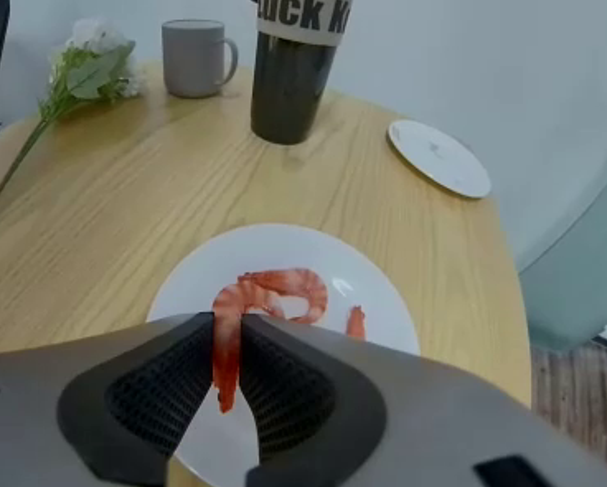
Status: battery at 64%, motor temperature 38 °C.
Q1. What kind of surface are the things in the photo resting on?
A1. They are on a light wooden table with a rounded edge.

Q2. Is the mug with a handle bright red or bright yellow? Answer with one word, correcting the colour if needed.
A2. Grey

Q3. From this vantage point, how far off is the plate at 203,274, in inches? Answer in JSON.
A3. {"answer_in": 5.5}

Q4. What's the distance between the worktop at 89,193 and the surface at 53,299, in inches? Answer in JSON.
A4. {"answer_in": 3.7}

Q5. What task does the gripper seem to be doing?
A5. It seems to be picking up or putting down a shrimp at a white plate.

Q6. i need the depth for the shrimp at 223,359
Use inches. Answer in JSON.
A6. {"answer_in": 4.2}

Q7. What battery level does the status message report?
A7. 64%

